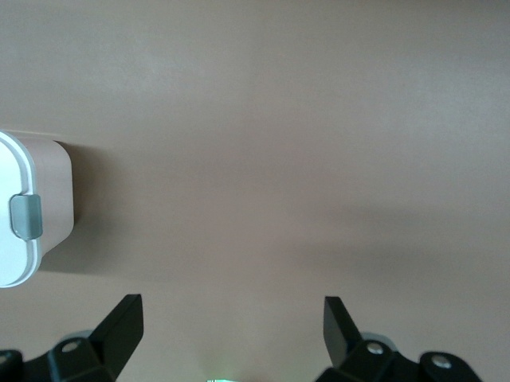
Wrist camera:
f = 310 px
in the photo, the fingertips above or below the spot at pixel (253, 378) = above
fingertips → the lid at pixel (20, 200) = 41 cm
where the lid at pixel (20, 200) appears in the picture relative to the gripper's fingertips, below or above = above
